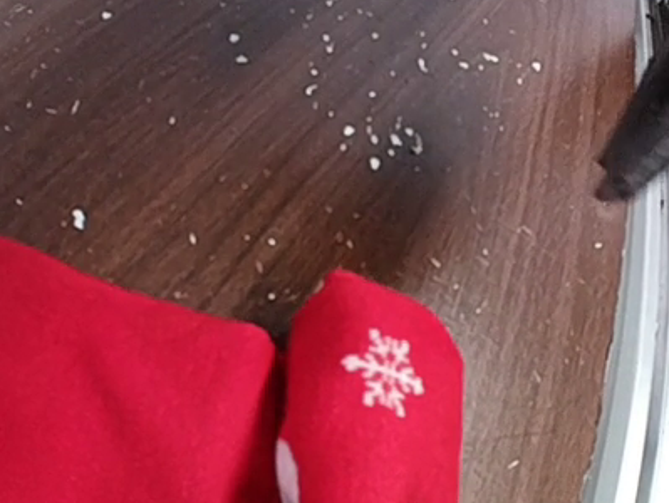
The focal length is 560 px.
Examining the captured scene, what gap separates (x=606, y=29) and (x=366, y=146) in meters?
0.26

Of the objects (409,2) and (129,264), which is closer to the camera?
(129,264)

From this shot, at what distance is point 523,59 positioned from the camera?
0.25m

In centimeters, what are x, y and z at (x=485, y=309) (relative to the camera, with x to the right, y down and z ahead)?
(4.4, 1.7, 16.1)

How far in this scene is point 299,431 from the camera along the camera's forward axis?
91mm

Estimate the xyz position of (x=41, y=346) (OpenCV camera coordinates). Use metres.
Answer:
(-0.053, 0.017, 0.091)

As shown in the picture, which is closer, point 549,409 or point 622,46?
point 549,409

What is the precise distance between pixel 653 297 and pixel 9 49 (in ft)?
0.79

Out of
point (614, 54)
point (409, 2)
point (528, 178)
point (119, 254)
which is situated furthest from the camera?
point (614, 54)

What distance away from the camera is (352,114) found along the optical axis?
17.5 centimetres

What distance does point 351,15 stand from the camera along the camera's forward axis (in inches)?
7.94

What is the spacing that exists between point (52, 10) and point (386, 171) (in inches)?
4.50

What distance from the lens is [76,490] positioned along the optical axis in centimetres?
8.2

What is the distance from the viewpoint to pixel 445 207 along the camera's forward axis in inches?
6.82

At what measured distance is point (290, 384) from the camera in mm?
100

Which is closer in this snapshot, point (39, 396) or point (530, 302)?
point (39, 396)

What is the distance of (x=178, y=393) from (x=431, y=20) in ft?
0.63

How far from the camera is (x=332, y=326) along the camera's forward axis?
10.1 centimetres

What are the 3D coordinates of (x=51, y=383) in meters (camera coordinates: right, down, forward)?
(-0.050, 0.023, 0.089)

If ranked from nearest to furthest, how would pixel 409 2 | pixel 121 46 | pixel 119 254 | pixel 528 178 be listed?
pixel 119 254, pixel 121 46, pixel 528 178, pixel 409 2

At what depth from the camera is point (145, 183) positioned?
0.13m

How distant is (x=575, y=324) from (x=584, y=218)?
0.05 meters

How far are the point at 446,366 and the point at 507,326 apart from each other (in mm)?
62
